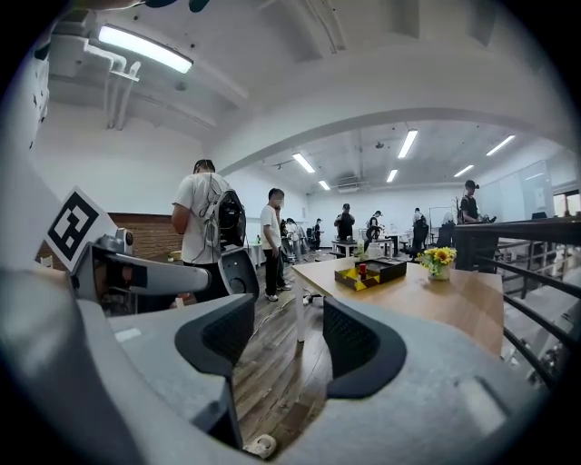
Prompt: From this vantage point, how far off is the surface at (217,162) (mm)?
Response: 2170 mm.

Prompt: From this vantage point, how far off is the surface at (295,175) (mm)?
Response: 5475 mm.

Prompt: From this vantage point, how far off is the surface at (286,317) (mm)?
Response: 1527 mm.

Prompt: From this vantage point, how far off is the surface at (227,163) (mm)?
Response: 2021 mm.

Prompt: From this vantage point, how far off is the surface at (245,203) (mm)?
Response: 3754 mm.

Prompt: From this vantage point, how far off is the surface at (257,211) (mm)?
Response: 4113 mm.

